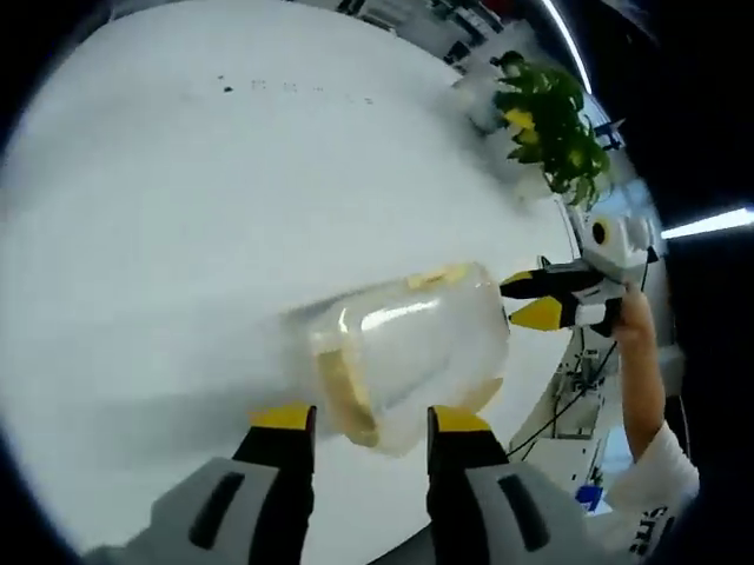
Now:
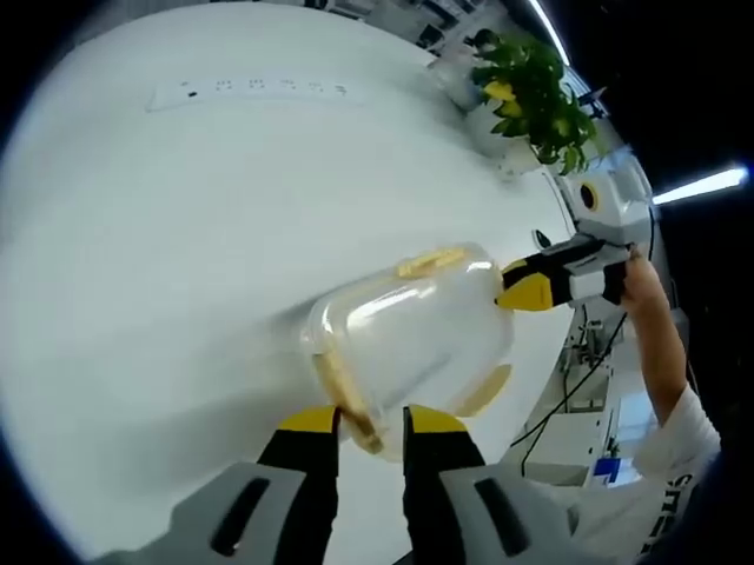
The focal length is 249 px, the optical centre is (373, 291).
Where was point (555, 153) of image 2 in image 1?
[567, 183]
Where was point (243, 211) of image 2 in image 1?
[263, 210]
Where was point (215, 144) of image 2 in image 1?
[241, 141]
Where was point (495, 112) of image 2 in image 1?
[513, 138]
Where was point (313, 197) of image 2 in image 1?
[331, 204]
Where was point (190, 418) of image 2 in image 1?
[189, 400]
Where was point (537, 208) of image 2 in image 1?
[545, 235]
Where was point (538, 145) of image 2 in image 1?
[552, 173]
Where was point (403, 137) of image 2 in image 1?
[421, 154]
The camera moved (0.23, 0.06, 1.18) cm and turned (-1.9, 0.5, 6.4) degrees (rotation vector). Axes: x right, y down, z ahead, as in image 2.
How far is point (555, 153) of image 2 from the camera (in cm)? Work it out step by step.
In image 1: (567, 183)
Lens distortion: too large to triangulate
Estimated depth ≈ 36.2 cm
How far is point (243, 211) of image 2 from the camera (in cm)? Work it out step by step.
In image 1: (263, 210)
Lens distortion: too large to triangulate
Estimated depth ≈ 17.2 cm
